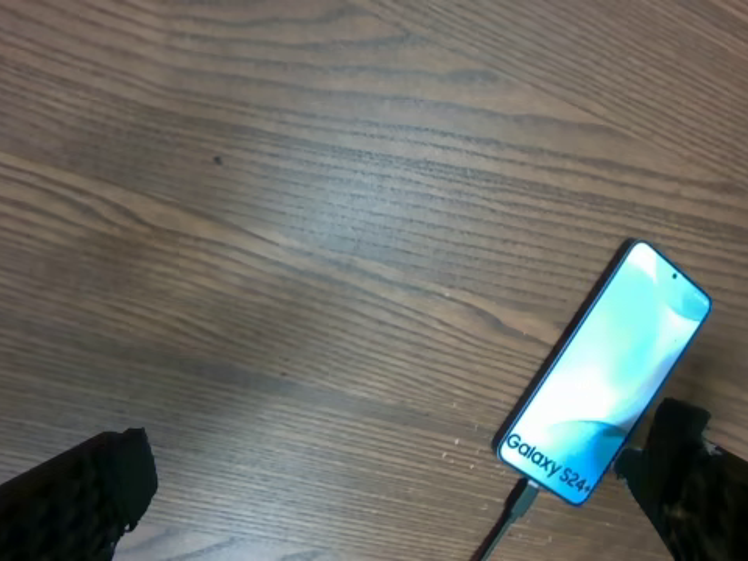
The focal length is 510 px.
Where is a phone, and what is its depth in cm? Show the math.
Pixel: (568, 429)
Endpoints: (533, 481), (674, 266)
Apparent size = √((674 - 533)² + (481 - 266)²) = 257 px
True size ≈ 15.6 cm
Distance = focal length · true size / apparent size = 510 · 15.6 / 257 = 31.0 cm
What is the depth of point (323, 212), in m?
0.260
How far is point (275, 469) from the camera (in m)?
0.270
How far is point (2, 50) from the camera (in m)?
0.218
